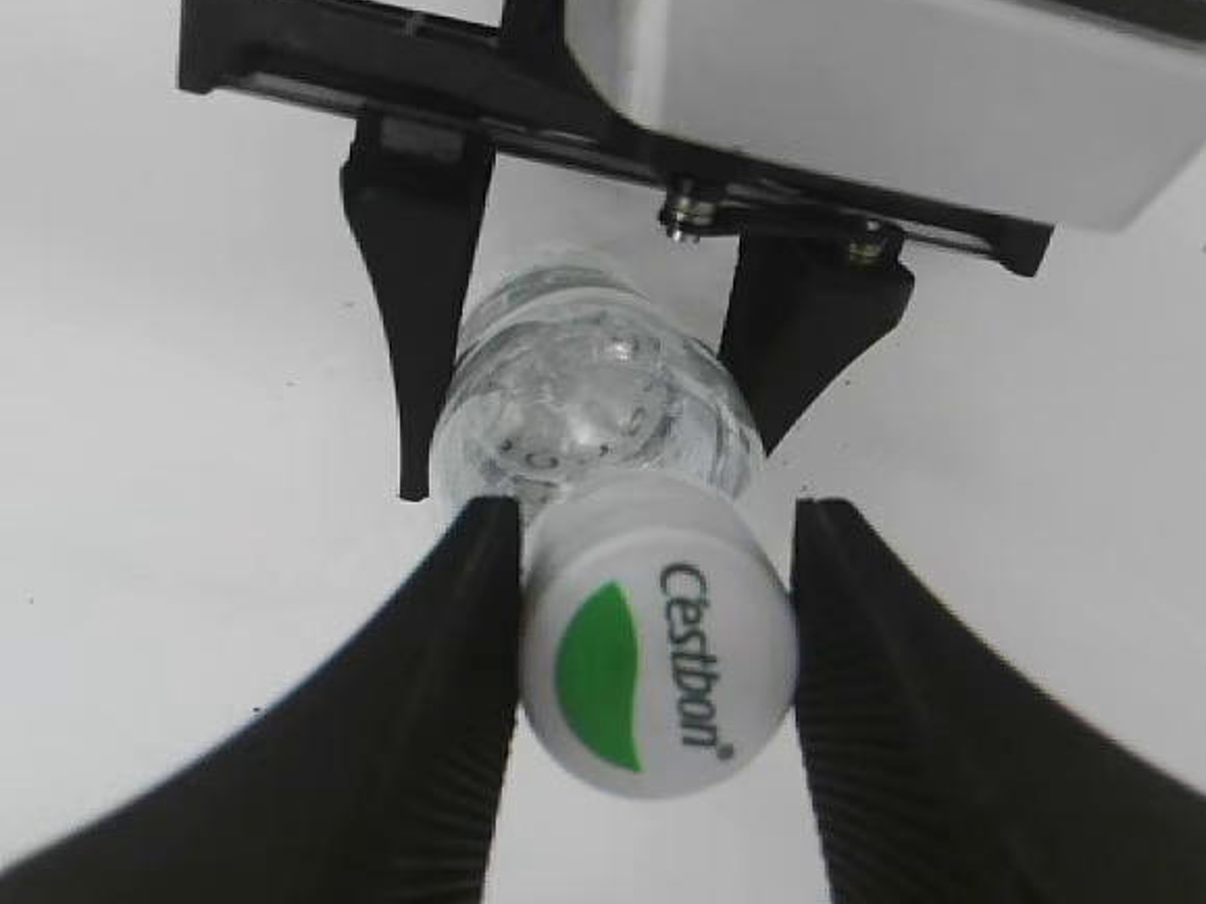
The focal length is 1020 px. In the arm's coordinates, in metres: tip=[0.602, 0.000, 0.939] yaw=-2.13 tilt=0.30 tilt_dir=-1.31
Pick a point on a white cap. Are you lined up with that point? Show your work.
White cap: at (657, 638)
Where the gripper would land: (661, 580)
Gap right in the picture ≈ -0.004 m
Gap up in the picture ≈ 0.001 m
Picture right, in the arm's axes = (cos(yaw), sin(yaw)) = (cos(-2.13), sin(-2.13)) = (-0.531, -0.848)
Picture up, in the arm's axes = (-sin(yaw), cos(yaw)) = (0.848, -0.531)
Move = gap right * picture right + gap up * picture up = -0.004 * (-0.531, -0.848) + 0.001 * (0.848, -0.531) = (0.003, 0.003) m
New position = tip + move = (0.602, 0.000) + (0.003, 0.003) = (0.605, 0.003) m
Distance to move = sqrt(0.003^2 + 0.003^2) = 0.004 m
Lined up (within 0.02 m)? 0.004 < 0.02, so yes
